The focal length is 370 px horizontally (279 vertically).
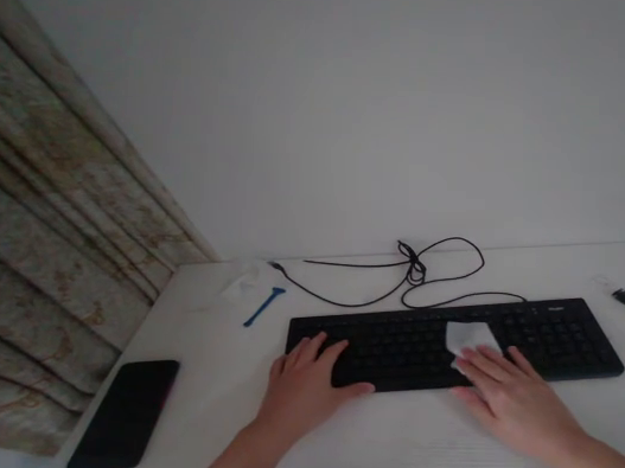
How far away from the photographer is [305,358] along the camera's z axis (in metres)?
0.429

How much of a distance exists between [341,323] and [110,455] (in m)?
0.321

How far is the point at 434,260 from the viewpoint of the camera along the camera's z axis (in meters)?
0.571

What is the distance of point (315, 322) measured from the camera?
0.511 metres

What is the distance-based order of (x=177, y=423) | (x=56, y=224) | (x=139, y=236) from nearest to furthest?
(x=177, y=423) < (x=56, y=224) < (x=139, y=236)

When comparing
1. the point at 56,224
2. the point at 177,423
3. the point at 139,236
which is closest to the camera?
the point at 177,423

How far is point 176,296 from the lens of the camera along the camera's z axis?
644 millimetres

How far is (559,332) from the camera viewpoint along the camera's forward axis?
0.405m

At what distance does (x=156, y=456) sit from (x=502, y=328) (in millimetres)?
457

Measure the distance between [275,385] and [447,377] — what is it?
199 millimetres

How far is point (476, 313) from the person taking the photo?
462 millimetres

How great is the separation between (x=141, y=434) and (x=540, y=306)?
54.2 centimetres

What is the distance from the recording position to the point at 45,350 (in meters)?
0.442

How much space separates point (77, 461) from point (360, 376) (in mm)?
332

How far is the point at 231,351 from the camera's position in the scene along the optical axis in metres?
0.519

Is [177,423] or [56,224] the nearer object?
[177,423]

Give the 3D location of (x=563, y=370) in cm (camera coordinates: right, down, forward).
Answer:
(29.7, 21.4, 36.6)

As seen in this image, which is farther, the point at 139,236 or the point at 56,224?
the point at 139,236

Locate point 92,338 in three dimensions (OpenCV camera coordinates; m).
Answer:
(-0.281, 0.186, 0.536)

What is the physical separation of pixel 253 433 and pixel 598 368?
1.287 ft

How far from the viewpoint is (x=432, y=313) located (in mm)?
476

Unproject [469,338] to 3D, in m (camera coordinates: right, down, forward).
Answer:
(0.198, 0.174, 0.419)
